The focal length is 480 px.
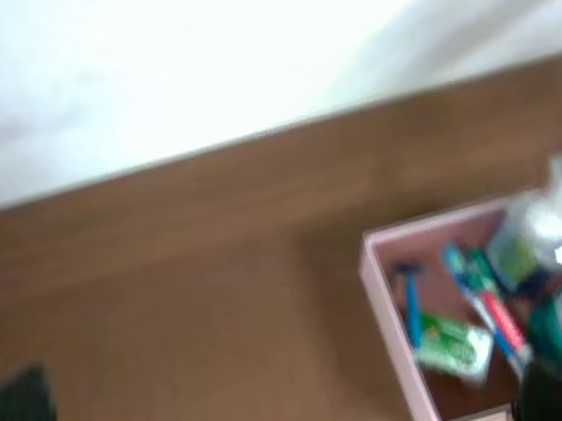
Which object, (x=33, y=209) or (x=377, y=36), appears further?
(x=33, y=209)

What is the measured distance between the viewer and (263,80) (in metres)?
0.608

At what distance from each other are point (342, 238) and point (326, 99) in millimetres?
201

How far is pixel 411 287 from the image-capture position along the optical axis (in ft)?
1.765

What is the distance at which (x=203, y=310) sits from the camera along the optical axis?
56.7 cm

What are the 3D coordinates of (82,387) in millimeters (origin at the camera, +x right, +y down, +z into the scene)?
(-221, 198, 535)

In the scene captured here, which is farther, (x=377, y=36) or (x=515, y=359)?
(x=377, y=36)

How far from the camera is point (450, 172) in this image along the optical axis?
0.629m

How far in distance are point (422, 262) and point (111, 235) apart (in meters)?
0.395

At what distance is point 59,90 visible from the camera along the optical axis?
54.0 centimetres

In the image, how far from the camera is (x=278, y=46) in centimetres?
56.8

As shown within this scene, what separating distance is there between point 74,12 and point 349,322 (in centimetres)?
43.0

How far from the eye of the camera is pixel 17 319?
584 mm

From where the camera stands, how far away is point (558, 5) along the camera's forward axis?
62.6 centimetres

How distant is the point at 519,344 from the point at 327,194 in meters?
0.284

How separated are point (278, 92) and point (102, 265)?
0.316 meters

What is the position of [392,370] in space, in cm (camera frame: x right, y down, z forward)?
(12.1, 17.2, 51.1)

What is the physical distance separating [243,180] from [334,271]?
0.179 meters

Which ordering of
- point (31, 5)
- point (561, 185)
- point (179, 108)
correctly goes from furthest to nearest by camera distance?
1. point (179, 108)
2. point (31, 5)
3. point (561, 185)

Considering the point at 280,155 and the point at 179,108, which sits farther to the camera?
the point at 280,155

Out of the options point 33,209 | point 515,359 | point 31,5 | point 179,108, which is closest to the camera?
point 31,5

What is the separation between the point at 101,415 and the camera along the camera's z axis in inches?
20.39

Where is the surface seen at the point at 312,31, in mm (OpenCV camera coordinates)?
(38, -209, 563)
